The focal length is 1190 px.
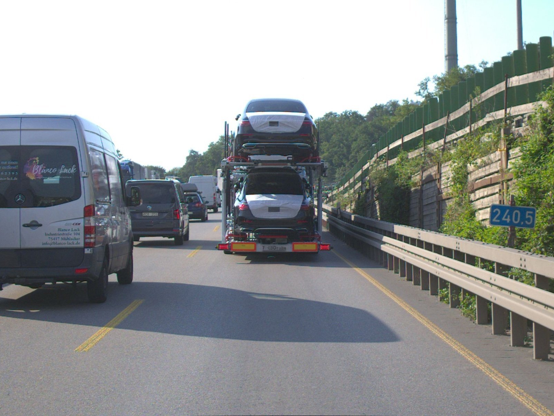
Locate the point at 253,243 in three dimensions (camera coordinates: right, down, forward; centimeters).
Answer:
(-53, 77, 2617)

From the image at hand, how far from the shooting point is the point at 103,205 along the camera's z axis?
15.8m

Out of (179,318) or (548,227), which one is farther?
(179,318)

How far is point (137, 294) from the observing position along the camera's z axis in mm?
18190

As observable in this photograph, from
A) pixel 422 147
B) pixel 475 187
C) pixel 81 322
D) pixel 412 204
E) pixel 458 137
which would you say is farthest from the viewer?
pixel 422 147

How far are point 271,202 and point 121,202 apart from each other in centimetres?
691

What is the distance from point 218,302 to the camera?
16871 mm

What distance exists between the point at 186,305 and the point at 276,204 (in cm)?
979

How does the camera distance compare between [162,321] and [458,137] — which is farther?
[458,137]

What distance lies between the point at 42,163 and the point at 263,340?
14.2 feet

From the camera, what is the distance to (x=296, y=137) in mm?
26042

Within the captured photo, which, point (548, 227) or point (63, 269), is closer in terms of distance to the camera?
point (548, 227)

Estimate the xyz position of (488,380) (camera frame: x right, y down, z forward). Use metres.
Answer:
(1.75, 1.42, 9.81)

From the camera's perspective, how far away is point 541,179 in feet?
49.8

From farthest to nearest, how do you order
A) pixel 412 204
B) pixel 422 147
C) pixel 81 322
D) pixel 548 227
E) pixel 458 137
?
pixel 422 147 → pixel 412 204 → pixel 458 137 → pixel 81 322 → pixel 548 227

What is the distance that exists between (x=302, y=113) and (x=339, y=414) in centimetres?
1810

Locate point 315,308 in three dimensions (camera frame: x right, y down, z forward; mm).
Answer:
(516, 1330, 15847)

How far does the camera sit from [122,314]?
15203 mm

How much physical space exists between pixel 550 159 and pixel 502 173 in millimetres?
3599

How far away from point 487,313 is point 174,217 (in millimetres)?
21516

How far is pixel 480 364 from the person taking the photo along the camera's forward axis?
10.7m

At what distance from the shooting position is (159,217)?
34.6m

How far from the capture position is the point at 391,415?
815 cm
